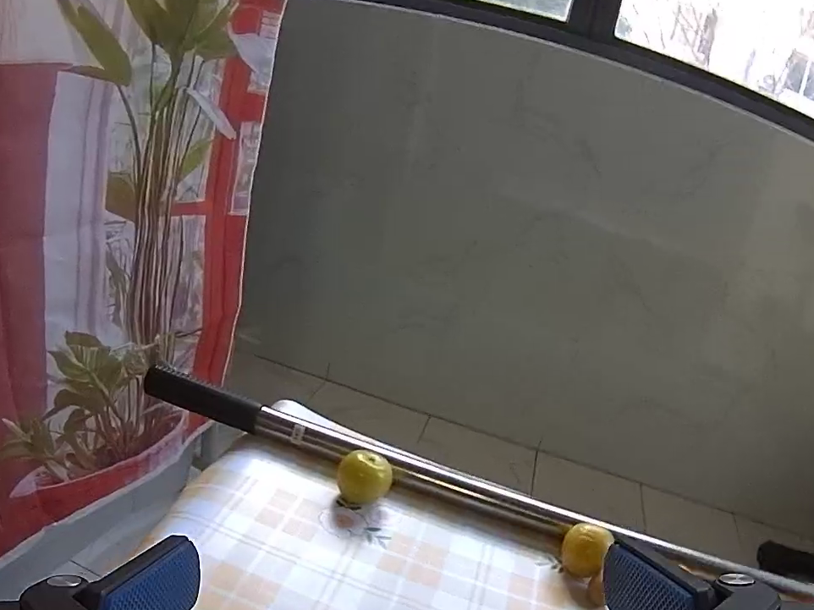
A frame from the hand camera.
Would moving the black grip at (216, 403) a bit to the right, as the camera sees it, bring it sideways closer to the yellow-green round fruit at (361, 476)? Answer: yes
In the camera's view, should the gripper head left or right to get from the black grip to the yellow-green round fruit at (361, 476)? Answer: right
